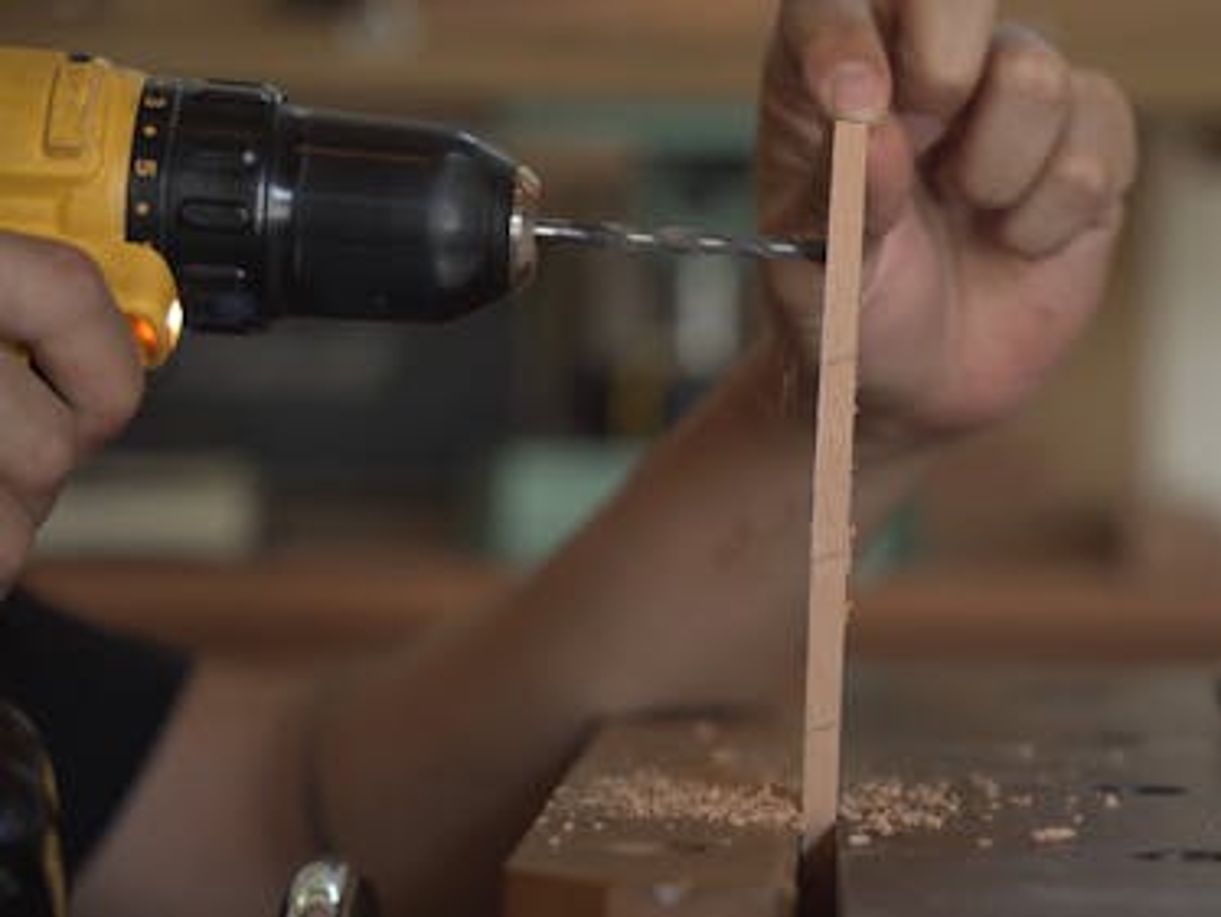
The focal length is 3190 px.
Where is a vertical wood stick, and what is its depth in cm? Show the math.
Pixel: (834, 481)
Opposite edges: (808, 853), (853, 122)
Span in the image = sqrt((853 - 808)**2 + (853 - 122)**2) = 732 px
True span ~ 15.5 cm
Distance from the camera = focal length * true span / span in the image = 3190 * 15.5 / 732 = 67.5 cm
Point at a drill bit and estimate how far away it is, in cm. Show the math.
Pixel: (674, 239)
Opposite edges: (533, 230), (824, 252)
Span in the image = sqrt((824 - 533)**2 + (252 - 230)**2) = 292 px
True span ~ 6.9 cm
Distance from the camera = focal length * true span / span in the image = 3190 * 6.9 / 292 = 75.4 cm
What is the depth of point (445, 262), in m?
0.72
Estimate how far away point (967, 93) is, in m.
0.79
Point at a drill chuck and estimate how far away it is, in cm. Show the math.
Pixel: (321, 210)
Opposite edges: (132, 177), (533, 246)
Span in the image = sqrt((533 - 132)**2 + (246 - 177)**2) = 407 px
True span ~ 9.1 cm
Distance from the camera = focal length * true span / span in the image = 3190 * 9.1 / 407 = 71.3 cm
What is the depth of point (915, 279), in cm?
83.2
